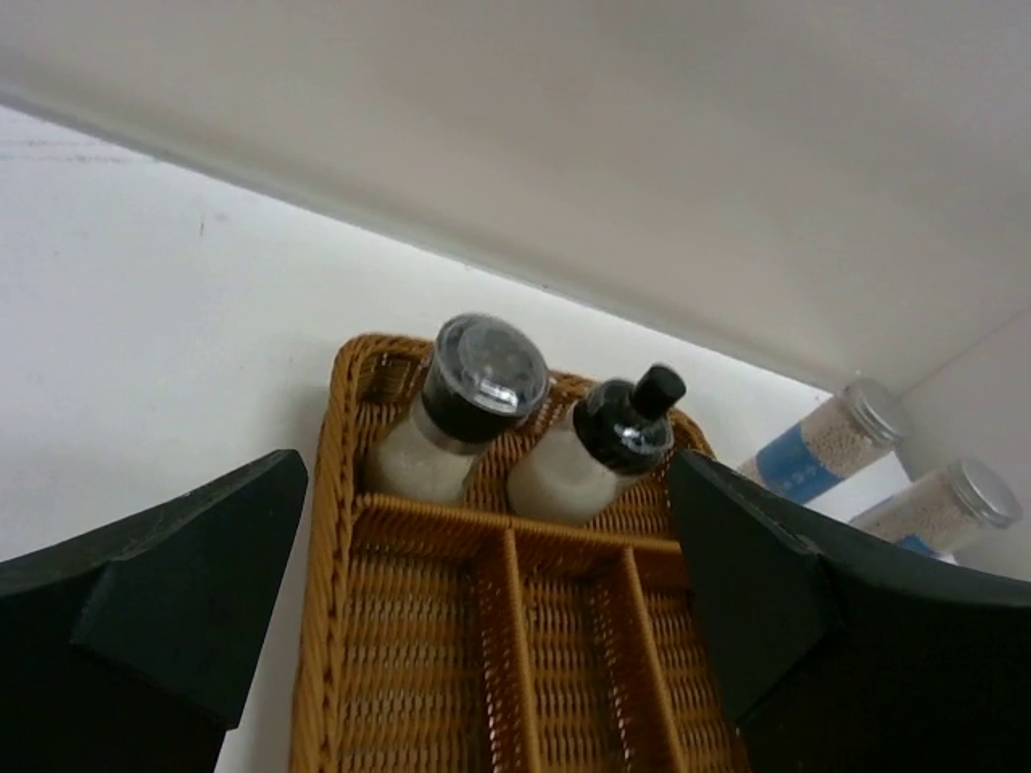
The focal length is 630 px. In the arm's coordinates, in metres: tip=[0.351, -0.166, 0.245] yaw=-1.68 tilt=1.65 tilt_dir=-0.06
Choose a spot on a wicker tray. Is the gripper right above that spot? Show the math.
Wicker tray: at (477, 636)
Spot straight below the gripper: (304, 690)
Gap right in the image ≈ 0.098 m
Gap up in the image ≈ 0.061 m
Image right, in the arm's axes = (cos(yaw), sin(yaw)) = (cos(-1.68), sin(-1.68)) = (-0.109, -0.994)
Image up, in the arm's axes = (-sin(yaw), cos(yaw)) = (0.994, -0.109)
Move = gap right · image right + gap up · image up = 0.098 · (-0.109, -0.994) + 0.061 · (0.994, -0.109) = (0.050, -0.104) m
Goal = tip + move = (0.351, -0.166) + (0.050, -0.104) = (0.401, -0.270) m
Length of the move = √(0.050² + (-0.104)²) = 0.115 m
Lined up (within 0.02 m)? 0.115 ≥ 0.02, so no
